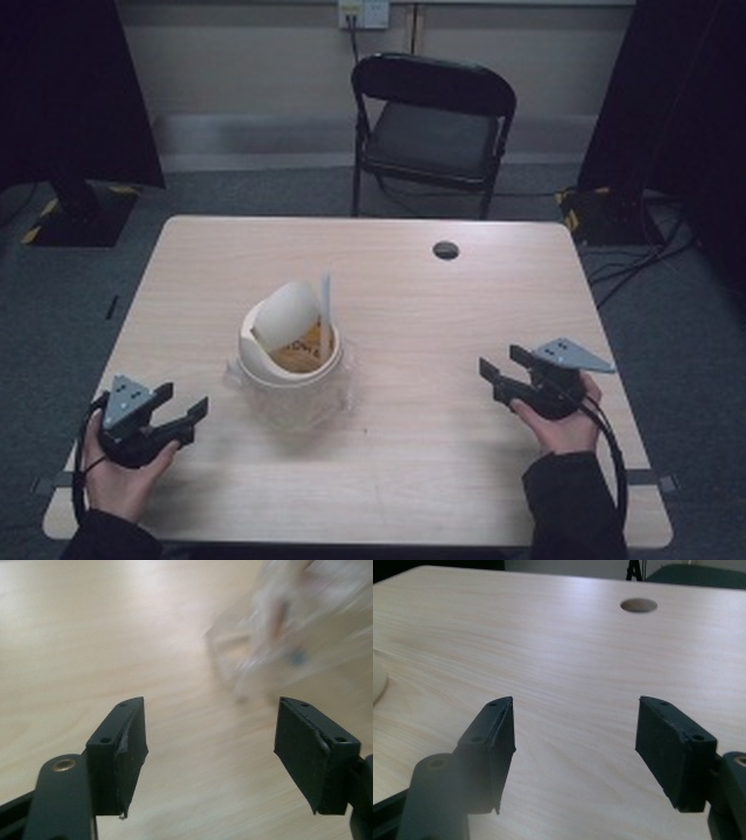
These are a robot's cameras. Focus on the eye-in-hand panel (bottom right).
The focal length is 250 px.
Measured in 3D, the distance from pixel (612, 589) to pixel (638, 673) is 0.21 metres.
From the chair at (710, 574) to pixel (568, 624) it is 0.94 metres.
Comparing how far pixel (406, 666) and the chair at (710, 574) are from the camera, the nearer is pixel (406, 666).
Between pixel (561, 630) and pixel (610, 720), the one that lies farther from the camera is pixel (561, 630).
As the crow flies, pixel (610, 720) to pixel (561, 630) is 0.16 metres.
